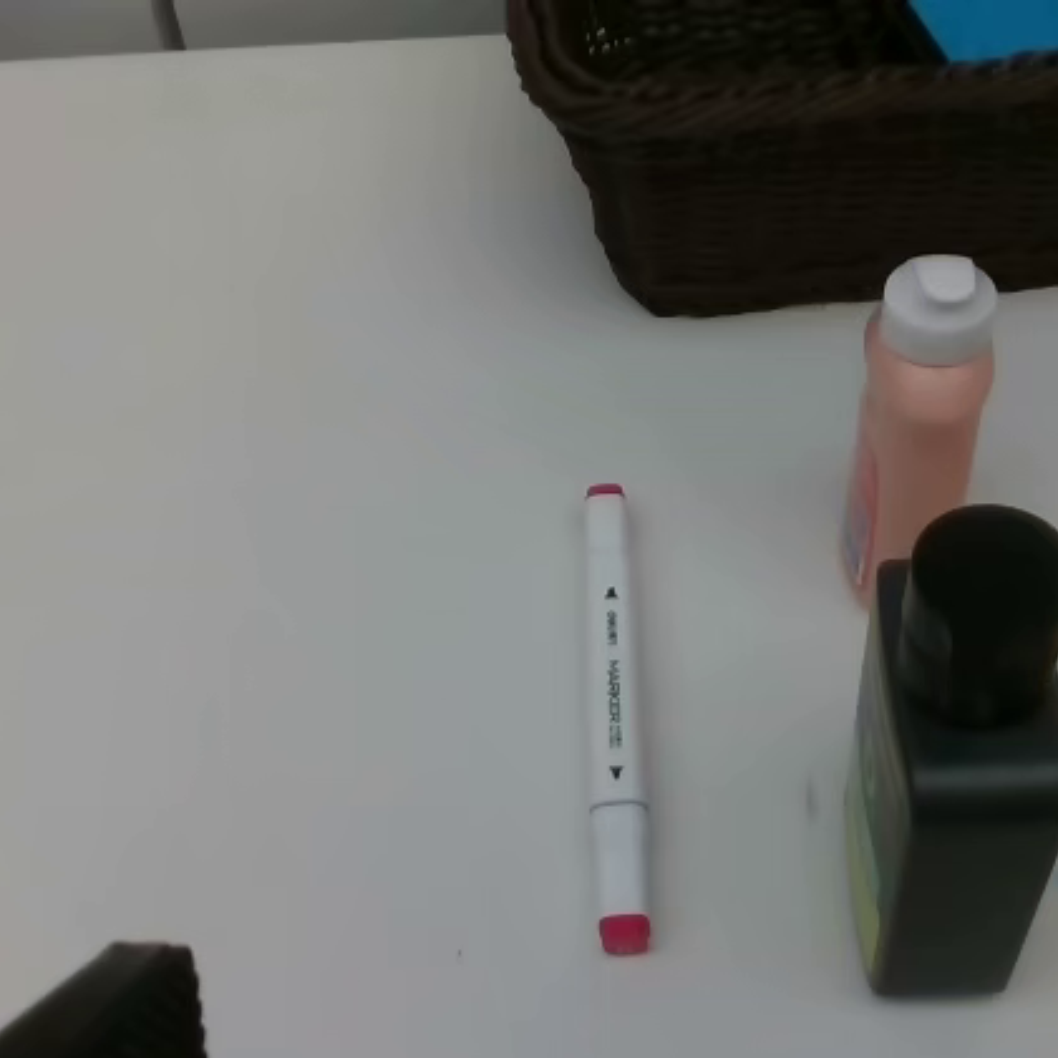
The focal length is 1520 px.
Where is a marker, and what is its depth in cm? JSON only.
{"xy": [613, 716], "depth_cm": 41.6}
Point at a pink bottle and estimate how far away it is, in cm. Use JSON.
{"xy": [923, 419], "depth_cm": 38.8}
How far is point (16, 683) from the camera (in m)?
0.444
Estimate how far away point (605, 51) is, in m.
0.593
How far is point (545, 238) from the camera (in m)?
0.560
